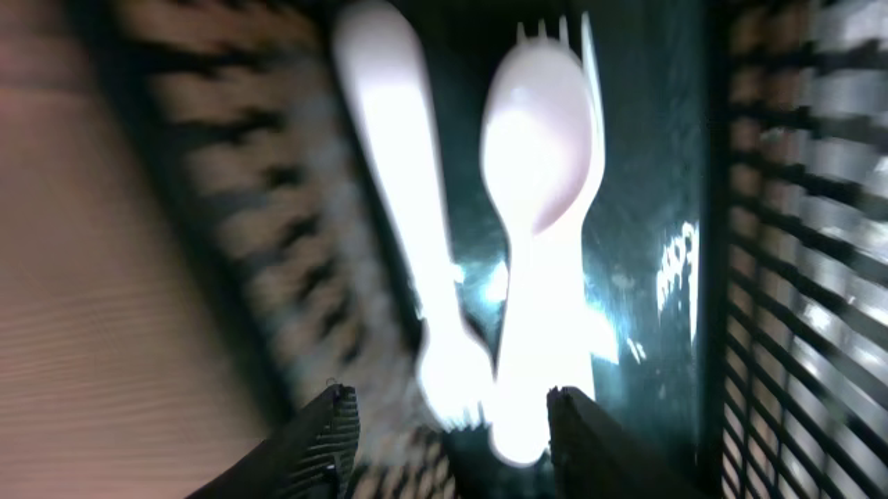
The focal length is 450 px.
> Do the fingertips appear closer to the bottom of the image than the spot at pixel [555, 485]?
no
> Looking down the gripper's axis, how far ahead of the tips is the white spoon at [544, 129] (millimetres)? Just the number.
60
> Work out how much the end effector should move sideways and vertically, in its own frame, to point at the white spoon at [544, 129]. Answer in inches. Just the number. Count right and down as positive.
(1.1, -1.8)
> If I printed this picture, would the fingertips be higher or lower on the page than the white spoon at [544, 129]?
lower
